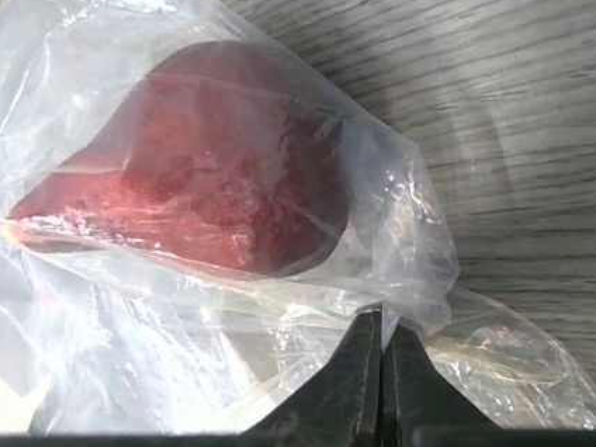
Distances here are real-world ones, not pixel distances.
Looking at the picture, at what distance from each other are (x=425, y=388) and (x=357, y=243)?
0.156 feet

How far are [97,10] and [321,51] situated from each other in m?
0.075

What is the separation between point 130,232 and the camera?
0.402ft

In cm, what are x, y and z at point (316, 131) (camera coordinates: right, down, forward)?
(0.4, -1.9, 12.7)

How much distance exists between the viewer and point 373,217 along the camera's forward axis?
133 millimetres

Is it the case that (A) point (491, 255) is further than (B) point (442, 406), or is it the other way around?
(A) point (491, 255)

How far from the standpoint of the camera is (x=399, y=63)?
0.121 m

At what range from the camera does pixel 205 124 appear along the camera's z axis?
121 millimetres

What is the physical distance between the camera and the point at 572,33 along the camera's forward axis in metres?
0.095

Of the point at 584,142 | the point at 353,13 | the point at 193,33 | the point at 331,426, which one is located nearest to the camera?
the point at 331,426

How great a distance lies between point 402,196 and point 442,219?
1.0 centimetres

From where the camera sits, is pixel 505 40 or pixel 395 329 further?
pixel 395 329

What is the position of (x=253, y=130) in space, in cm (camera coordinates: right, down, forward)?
(-0.8, -1.8, 12.2)

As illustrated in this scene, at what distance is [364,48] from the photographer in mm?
125

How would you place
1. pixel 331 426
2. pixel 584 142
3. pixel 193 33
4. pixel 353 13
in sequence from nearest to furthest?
pixel 331 426
pixel 584 142
pixel 353 13
pixel 193 33

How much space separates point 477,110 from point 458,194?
1.9 centimetres

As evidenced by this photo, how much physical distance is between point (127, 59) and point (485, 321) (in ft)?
0.377

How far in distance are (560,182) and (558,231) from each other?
0.034 feet

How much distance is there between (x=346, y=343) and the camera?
0.393 feet

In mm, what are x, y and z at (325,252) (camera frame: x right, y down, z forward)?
(6, 6, 128)

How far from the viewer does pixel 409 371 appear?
0.332 ft

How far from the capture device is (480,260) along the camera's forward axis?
5.05 inches
